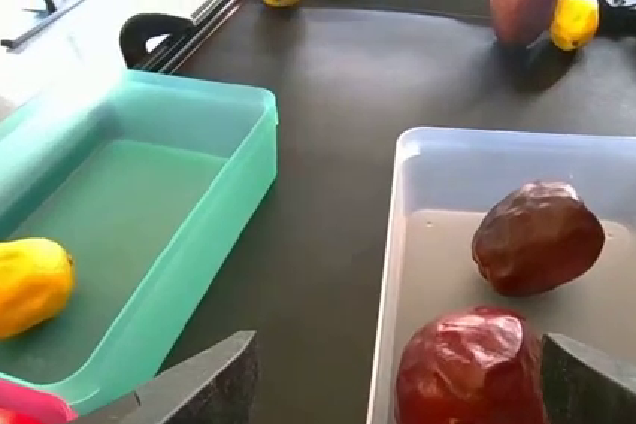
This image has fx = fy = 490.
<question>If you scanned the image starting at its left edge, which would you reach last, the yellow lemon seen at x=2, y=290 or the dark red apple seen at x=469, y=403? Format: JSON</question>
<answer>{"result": "the dark red apple"}</answer>
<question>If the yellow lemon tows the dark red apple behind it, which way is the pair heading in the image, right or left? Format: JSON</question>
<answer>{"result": "left"}</answer>
